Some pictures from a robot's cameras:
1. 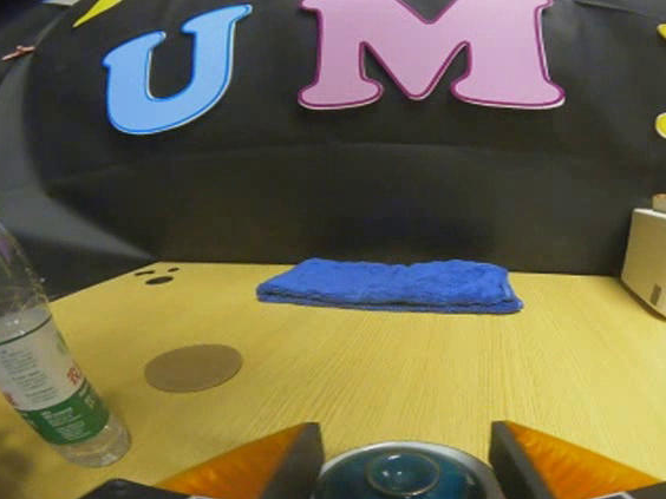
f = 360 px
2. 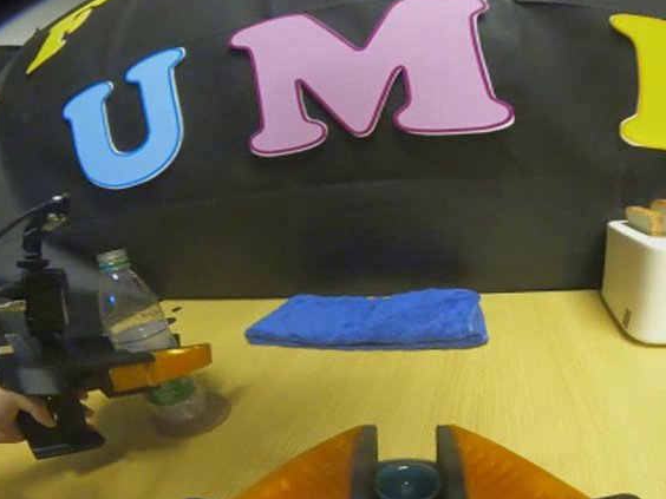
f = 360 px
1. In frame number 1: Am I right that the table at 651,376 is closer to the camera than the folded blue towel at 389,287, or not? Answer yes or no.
yes
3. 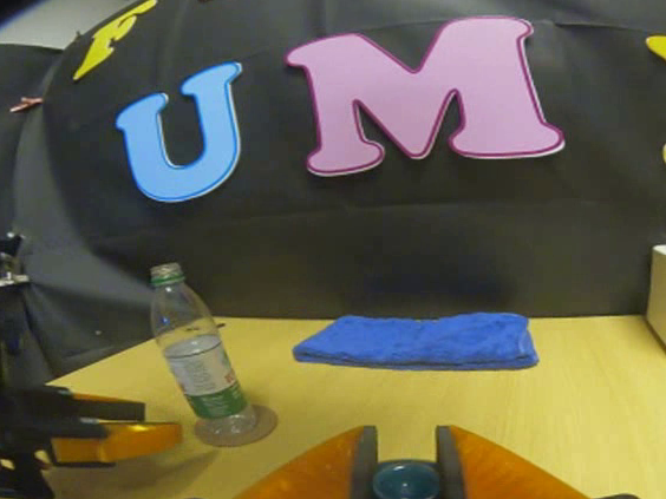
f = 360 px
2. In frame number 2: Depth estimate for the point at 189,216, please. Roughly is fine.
The distance from the camera to the point at 189,216 comes out to 0.62 m.
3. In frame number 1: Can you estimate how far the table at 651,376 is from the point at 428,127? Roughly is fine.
Going straight from the point at 428,127 to the table at 651,376 covers 0.44 m.
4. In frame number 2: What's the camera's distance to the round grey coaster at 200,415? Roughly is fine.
Relative to the camera, the round grey coaster at 200,415 sits at a depth of 0.34 m.
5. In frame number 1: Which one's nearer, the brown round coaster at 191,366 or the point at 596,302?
For the brown round coaster at 191,366 versus the point at 596,302, closer to the camera is the brown round coaster at 191,366.
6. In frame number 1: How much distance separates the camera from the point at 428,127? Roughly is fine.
The point at 428,127 lies at roughly 0.47 m from the camera.
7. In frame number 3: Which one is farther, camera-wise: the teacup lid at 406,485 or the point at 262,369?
Checking the teacup lid at 406,485 against the point at 262,369, the farther from the camera turns out to be the point at 262,369.
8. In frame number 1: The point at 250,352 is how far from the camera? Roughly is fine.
In camera coordinates, the point at 250,352 has a depth of 0.33 m.
